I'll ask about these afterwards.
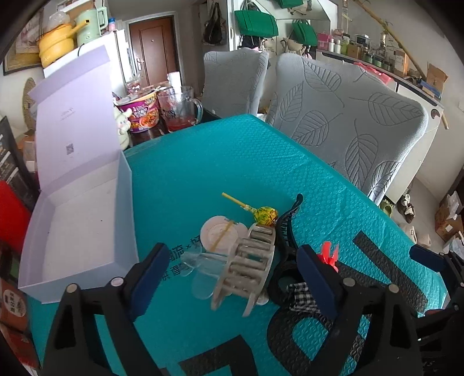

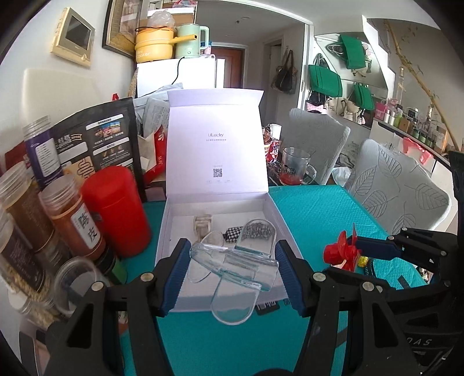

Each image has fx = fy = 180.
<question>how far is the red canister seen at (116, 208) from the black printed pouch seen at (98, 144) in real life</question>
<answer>0.151m.</answer>
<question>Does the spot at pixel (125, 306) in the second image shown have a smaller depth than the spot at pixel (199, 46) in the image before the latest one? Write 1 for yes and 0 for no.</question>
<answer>1</answer>
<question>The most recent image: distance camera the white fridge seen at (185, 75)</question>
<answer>0.782m.</answer>
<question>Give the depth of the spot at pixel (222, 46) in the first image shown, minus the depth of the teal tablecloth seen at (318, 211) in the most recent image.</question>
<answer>1.057m.</answer>
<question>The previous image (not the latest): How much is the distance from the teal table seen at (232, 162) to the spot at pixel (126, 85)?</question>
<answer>0.675m.</answer>
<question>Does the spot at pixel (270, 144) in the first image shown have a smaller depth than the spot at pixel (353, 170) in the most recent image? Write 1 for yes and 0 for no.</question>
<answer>1</answer>
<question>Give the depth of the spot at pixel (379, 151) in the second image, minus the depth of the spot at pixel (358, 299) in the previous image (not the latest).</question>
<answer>0.421m.</answer>
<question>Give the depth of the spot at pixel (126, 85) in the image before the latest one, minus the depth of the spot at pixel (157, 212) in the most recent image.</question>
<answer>0.174m.</answer>
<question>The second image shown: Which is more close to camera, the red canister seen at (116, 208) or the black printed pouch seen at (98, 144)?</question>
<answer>The red canister.</answer>
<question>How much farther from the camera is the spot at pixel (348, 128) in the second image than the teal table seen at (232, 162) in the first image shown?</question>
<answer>0.342m.</answer>
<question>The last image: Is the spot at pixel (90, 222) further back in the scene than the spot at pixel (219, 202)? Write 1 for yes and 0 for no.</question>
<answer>0</answer>
